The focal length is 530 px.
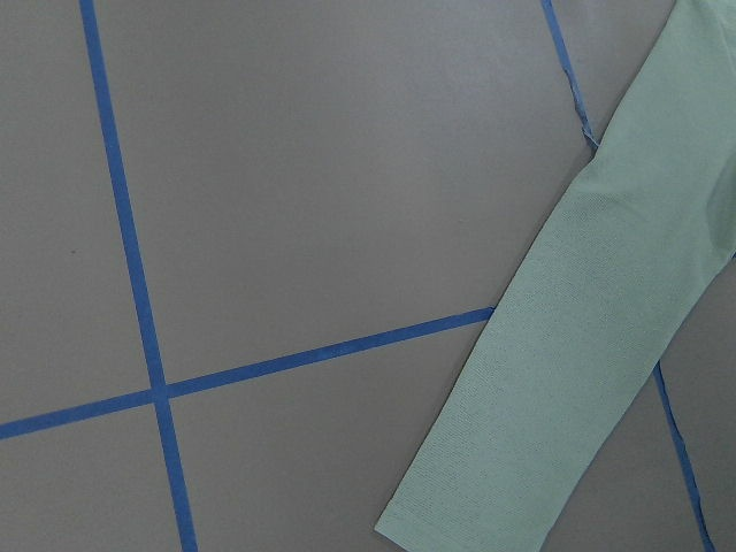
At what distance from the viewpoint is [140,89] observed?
1.344ft

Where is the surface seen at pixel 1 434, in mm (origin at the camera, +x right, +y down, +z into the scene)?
(-244, 103, 354)

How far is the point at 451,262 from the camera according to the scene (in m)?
0.44

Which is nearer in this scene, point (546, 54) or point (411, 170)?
point (411, 170)

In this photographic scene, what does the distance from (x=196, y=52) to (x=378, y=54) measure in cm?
15.0

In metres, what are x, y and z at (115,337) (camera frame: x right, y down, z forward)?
(-0.179, 0.041, 0.378)

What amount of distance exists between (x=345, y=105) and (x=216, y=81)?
104 millimetres

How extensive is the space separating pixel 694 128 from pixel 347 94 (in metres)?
0.34

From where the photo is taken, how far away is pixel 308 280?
1.353 ft

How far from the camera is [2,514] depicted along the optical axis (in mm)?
347

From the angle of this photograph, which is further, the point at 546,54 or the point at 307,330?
the point at 546,54

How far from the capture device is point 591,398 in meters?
0.44

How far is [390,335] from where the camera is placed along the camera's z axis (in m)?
0.42

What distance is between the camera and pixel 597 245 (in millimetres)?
468

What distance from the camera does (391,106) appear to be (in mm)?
451

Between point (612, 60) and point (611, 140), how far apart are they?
0.09 meters

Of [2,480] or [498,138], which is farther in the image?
[498,138]

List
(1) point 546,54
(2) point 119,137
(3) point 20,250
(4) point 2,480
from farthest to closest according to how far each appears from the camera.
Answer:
(1) point 546,54 > (2) point 119,137 > (3) point 20,250 > (4) point 2,480

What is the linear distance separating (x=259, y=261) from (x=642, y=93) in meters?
0.39

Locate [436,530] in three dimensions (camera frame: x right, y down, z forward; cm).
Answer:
(5.1, 18.8, 40.0)

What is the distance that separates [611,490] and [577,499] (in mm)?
31

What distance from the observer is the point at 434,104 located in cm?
46.0

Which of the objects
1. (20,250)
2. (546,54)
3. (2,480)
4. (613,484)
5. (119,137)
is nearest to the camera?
(2,480)
